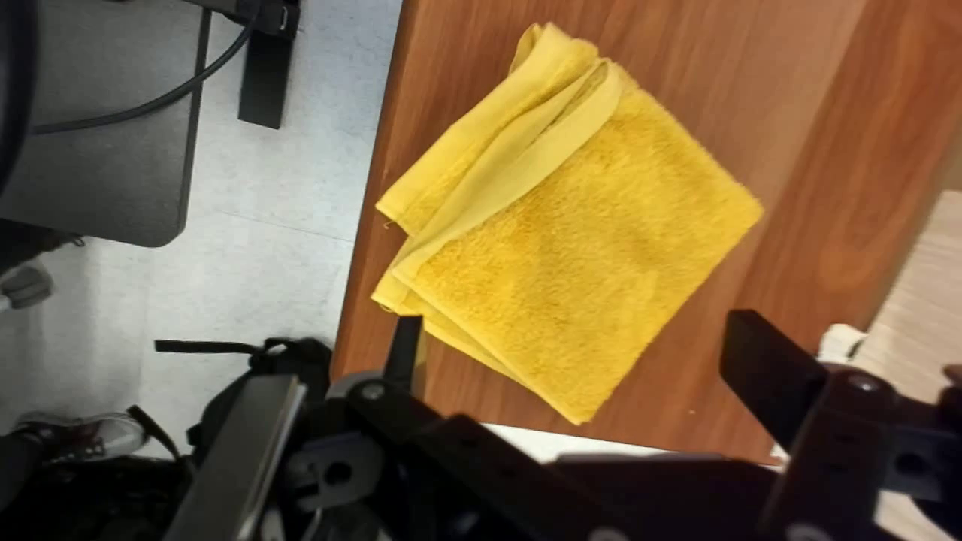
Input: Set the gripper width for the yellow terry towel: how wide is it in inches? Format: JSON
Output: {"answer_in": 6.1}
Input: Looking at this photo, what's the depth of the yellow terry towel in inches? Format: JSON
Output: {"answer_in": 11.1}
